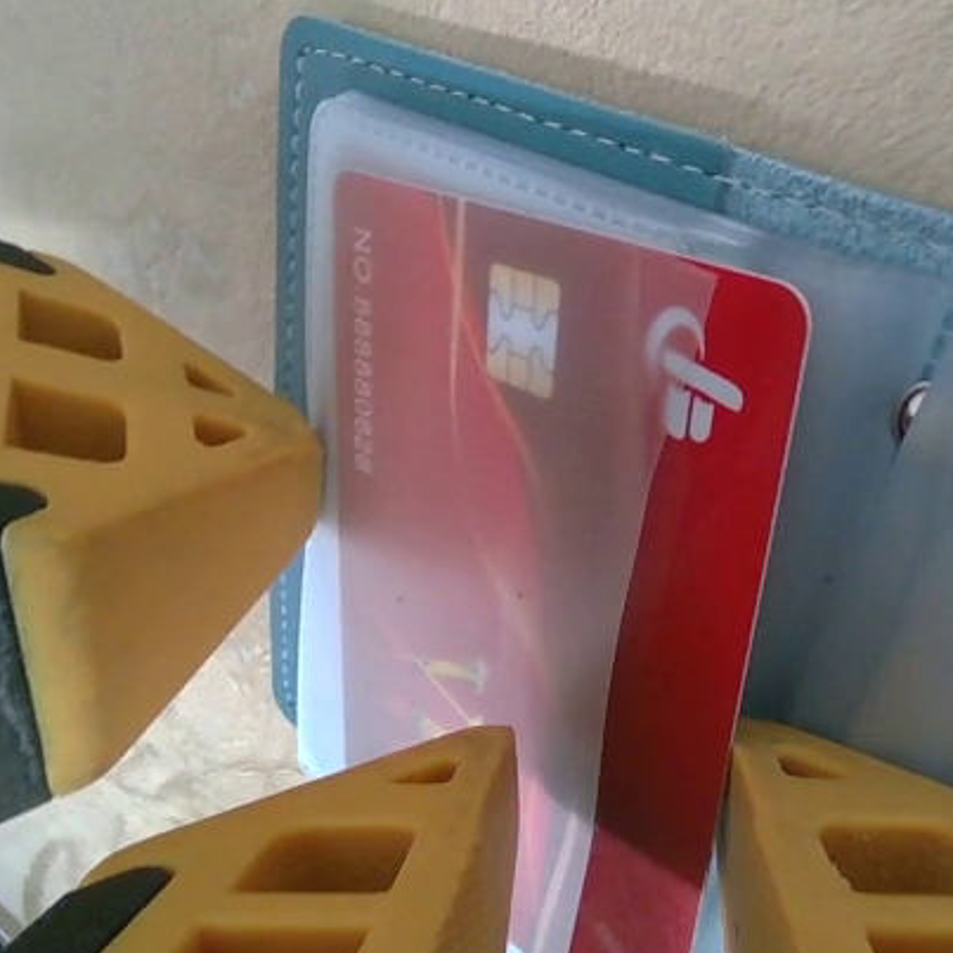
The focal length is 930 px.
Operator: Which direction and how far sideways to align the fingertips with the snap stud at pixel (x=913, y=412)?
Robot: 0.9 inches to the right
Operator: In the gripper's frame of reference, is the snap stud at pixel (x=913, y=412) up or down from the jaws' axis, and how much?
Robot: 1.6 inches up
